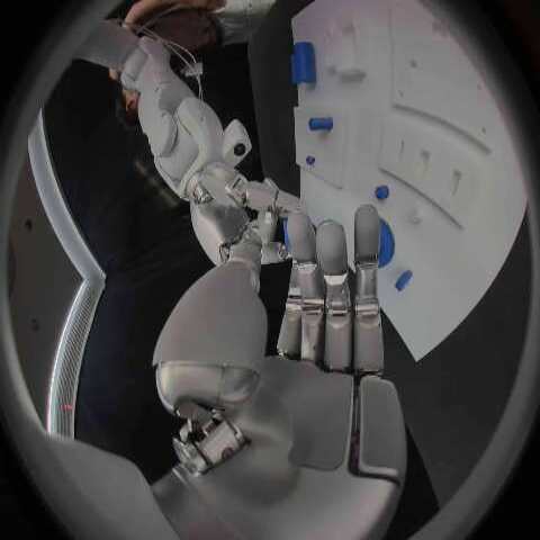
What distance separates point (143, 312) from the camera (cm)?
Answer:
82 centimeters
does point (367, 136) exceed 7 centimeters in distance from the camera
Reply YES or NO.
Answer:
YES
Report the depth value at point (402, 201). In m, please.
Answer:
0.14 meters
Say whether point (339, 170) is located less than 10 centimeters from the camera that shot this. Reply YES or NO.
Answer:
NO
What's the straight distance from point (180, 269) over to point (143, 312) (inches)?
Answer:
15 inches
